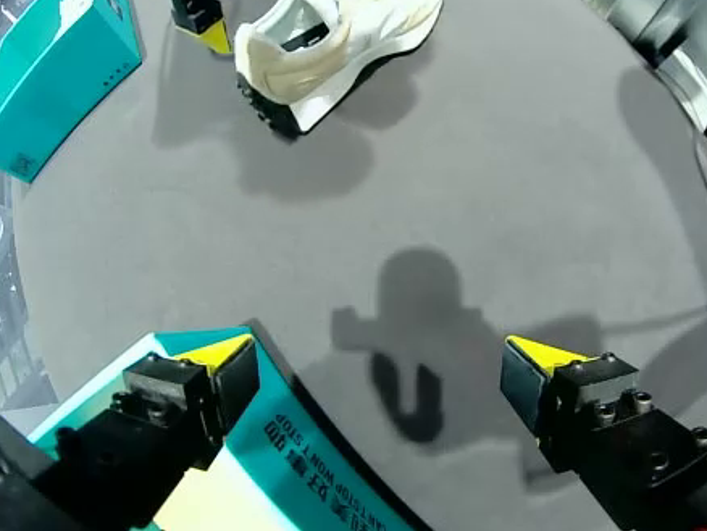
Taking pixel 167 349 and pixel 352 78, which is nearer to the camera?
pixel 167 349

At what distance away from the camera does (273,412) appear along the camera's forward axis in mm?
236

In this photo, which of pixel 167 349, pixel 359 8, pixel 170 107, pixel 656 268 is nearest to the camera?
pixel 167 349

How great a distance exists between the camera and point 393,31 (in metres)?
0.28

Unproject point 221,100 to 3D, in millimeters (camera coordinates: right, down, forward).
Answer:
(-157, -181, 339)

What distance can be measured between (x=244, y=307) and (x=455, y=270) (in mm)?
196

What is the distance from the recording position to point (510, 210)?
11.48 inches

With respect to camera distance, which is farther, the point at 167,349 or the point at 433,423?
the point at 433,423

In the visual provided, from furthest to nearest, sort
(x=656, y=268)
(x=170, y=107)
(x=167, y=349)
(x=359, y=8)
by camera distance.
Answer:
(x=170, y=107) → (x=656, y=268) → (x=359, y=8) → (x=167, y=349)

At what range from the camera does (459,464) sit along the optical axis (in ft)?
0.89

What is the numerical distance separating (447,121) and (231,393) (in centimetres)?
30.9

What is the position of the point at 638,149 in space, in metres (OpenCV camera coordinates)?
(0.332, -0.127, 0.279)

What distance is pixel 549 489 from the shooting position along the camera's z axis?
255 mm

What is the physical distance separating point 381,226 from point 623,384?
0.838ft

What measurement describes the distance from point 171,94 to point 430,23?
0.33 meters

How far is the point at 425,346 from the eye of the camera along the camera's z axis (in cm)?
28.8

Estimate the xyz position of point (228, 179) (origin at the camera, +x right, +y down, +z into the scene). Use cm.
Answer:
(-13.0, -8.3, 32.6)

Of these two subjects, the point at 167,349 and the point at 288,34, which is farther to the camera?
the point at 288,34

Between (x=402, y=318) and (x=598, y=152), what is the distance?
0.28 m

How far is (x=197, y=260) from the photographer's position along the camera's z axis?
319 millimetres

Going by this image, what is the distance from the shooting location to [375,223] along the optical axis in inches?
11.98

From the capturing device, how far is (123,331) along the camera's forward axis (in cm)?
32.1

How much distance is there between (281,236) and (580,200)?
0.30 metres
